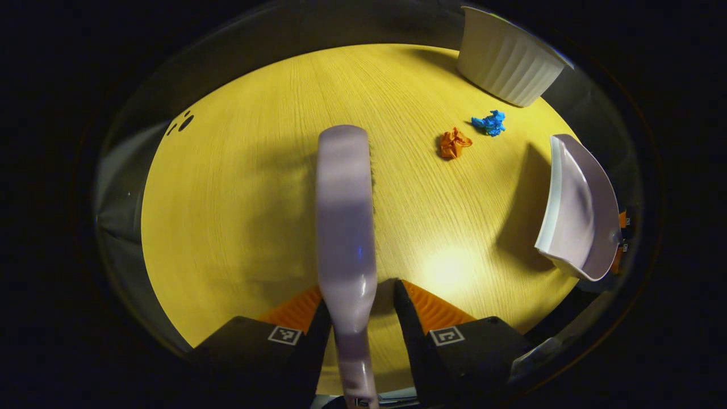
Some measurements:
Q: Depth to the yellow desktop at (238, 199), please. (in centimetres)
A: 14
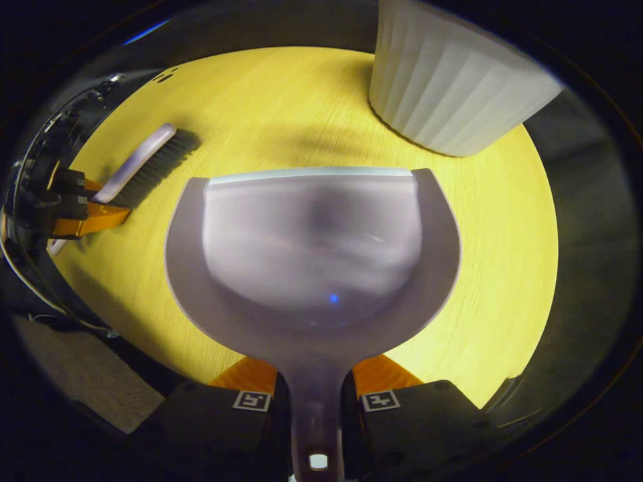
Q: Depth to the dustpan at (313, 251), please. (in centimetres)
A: 17
